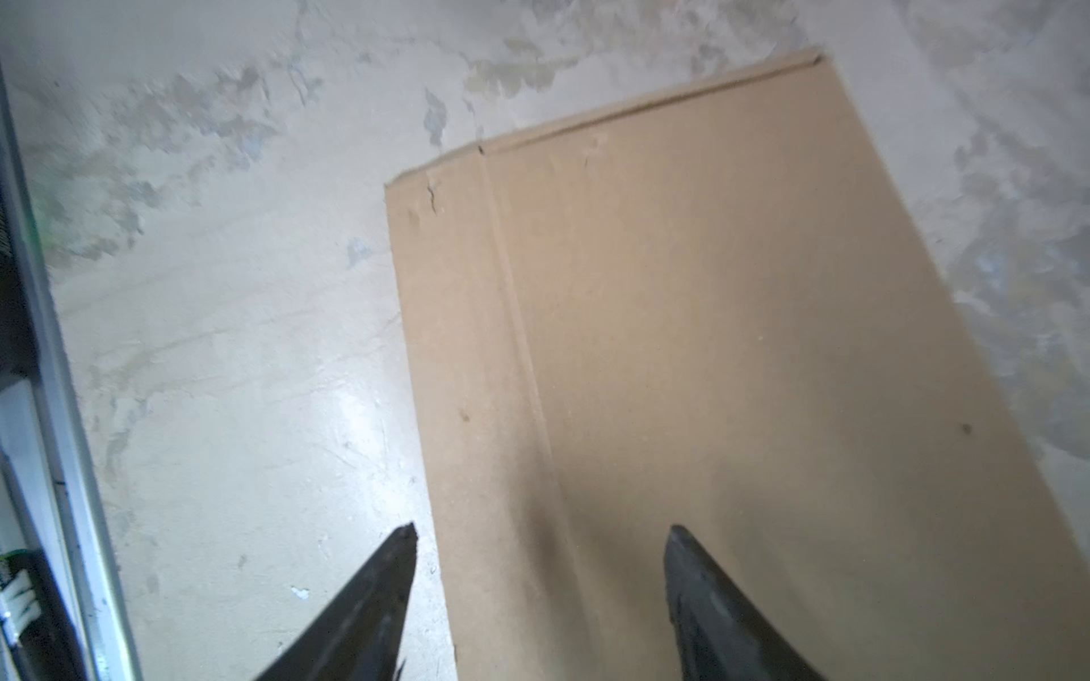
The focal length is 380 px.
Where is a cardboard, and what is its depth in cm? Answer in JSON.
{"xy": [690, 346], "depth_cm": 14.7}
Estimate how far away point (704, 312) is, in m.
0.150
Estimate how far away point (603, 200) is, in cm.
16.4
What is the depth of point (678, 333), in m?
0.149
